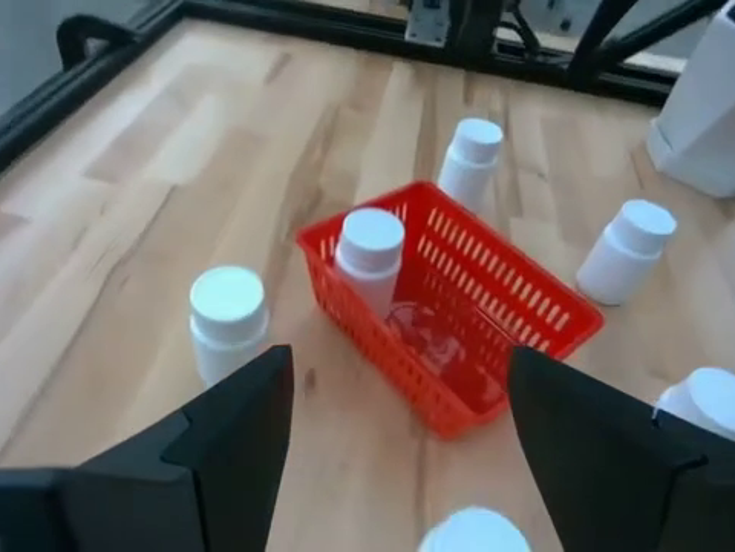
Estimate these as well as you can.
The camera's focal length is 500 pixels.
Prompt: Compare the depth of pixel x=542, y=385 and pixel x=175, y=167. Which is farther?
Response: pixel x=175, y=167

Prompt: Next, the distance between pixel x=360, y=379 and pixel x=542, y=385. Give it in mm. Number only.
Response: 217

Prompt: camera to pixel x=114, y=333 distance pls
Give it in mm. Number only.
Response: 297

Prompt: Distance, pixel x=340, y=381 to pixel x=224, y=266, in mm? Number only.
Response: 121

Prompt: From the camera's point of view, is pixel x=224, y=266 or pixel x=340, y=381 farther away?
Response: pixel x=224, y=266

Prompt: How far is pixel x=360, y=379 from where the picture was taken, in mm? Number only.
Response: 298

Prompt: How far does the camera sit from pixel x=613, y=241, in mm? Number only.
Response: 341

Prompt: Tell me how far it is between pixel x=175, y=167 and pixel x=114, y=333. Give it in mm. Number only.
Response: 172

